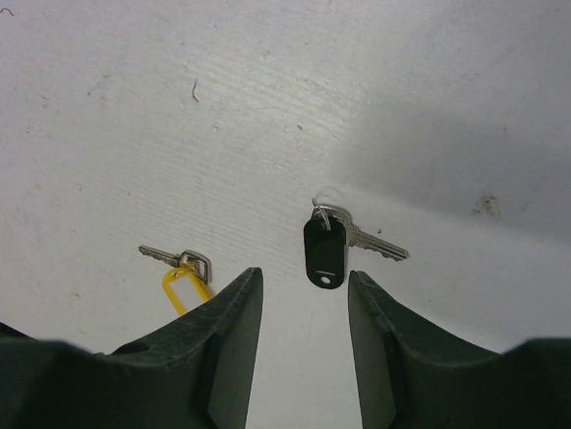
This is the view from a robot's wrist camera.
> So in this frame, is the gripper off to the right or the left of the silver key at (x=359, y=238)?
left
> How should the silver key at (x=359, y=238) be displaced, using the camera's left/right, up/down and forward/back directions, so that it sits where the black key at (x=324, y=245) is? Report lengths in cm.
1.7cm left / 0.4cm down / 0.6cm forward
